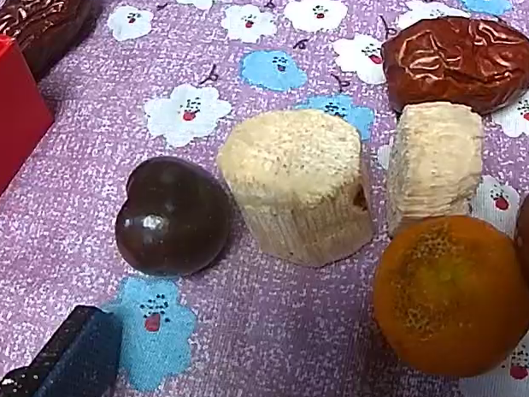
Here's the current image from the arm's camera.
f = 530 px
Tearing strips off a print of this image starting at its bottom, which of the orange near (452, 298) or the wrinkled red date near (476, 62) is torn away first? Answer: the orange
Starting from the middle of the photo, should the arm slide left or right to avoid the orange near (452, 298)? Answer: left
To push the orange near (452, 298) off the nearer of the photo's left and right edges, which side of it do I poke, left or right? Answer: left
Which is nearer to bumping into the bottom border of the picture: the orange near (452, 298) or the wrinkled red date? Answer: the orange
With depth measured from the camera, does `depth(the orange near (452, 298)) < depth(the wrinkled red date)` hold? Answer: yes
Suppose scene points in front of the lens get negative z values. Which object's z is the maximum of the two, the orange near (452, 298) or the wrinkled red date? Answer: the orange
